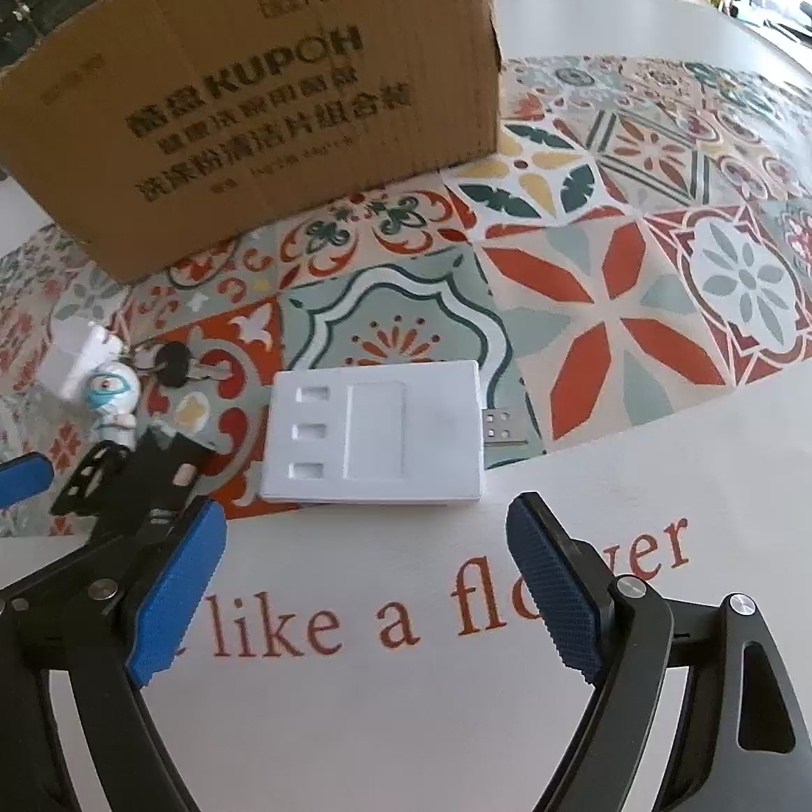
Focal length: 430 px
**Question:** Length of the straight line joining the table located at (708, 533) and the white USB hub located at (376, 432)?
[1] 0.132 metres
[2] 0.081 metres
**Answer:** 1

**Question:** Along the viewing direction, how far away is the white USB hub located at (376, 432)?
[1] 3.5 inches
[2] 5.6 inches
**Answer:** 2

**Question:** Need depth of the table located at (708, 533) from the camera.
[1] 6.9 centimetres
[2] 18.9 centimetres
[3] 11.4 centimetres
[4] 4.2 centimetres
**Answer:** 3

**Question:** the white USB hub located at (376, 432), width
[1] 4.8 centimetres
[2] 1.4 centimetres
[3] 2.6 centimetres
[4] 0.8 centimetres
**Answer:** 1

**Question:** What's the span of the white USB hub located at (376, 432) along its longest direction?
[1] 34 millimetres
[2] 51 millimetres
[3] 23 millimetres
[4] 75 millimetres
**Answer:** 4

